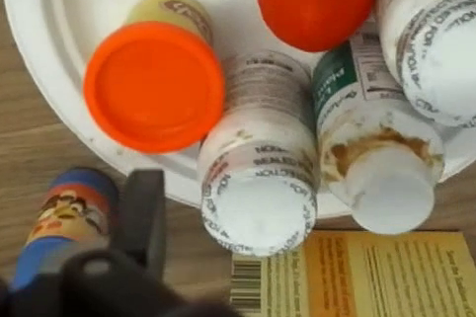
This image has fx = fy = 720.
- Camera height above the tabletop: 11.0 in.
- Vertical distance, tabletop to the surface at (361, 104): 2.7 in.
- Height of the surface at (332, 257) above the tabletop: 0.9 in.
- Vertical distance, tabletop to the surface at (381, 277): 1.3 in.
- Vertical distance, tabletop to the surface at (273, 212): 3.3 in.
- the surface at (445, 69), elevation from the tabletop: 3.3 in.
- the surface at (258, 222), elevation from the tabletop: 3.3 in.
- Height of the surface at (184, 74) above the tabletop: 2.1 in.
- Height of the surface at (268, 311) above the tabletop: 2.2 in.
